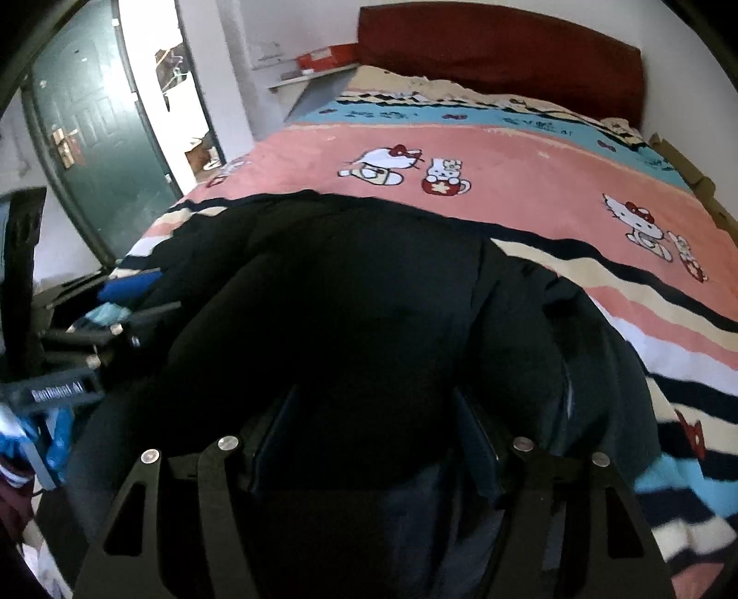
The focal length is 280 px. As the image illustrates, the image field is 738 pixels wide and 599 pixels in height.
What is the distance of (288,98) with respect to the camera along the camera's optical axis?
1034 millimetres

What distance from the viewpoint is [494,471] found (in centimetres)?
6.4

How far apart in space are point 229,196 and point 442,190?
400mm

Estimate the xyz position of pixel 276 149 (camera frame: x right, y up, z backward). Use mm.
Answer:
(-270, 449, -654)

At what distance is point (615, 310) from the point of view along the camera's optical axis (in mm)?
242

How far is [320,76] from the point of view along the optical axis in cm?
100.3

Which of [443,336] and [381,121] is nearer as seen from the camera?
[443,336]

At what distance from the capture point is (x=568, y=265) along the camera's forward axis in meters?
0.300

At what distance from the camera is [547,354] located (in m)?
0.122

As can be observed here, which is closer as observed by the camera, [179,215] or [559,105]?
[179,215]

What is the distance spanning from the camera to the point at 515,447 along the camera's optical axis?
6.9cm

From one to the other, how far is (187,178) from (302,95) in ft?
4.188

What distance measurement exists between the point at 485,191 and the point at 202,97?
1384mm

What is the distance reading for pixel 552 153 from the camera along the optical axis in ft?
1.748

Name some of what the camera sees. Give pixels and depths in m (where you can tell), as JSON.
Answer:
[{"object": "green door", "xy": [92, 129]}, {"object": "blanket", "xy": [508, 161], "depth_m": 0.493}]

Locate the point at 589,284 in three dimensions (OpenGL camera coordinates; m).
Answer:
(0.260, 0.035, -0.272)

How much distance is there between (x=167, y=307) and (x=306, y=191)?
34.6 cm

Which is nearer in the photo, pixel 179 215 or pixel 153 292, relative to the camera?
pixel 153 292
